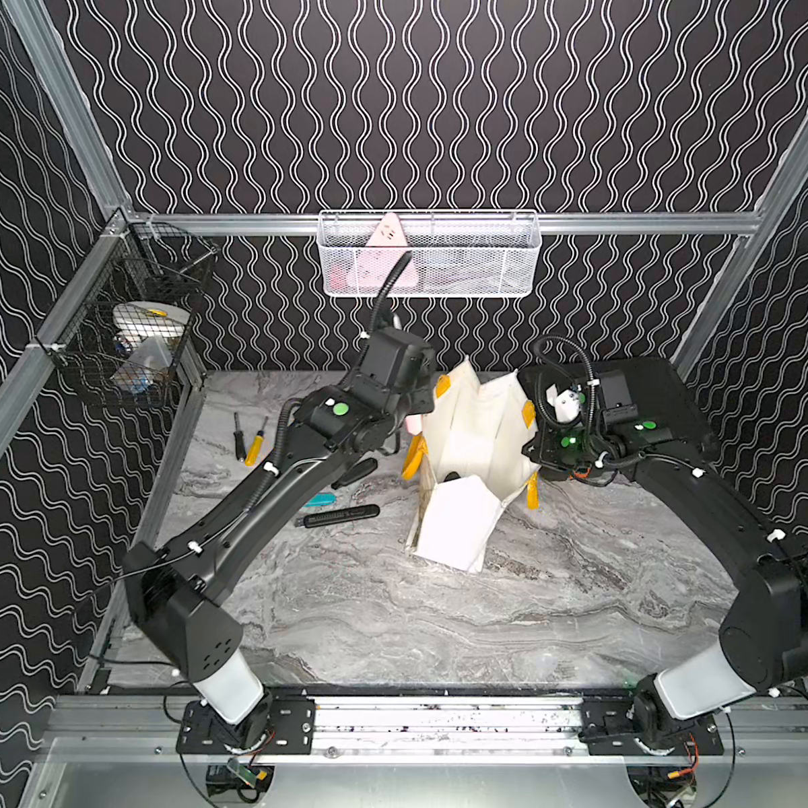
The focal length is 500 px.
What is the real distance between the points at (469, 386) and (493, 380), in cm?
5.3
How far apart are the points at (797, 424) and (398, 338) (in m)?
0.75
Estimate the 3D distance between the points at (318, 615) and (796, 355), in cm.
93.7
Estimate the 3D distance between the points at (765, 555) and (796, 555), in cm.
2.6
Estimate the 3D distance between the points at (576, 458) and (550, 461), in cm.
4.5
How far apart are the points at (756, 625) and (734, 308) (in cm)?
82.9
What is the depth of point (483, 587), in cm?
90.3
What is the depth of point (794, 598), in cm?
43.5
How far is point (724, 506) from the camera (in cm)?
51.2
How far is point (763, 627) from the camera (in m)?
0.45
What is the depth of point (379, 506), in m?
1.00
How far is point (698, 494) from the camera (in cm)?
53.0
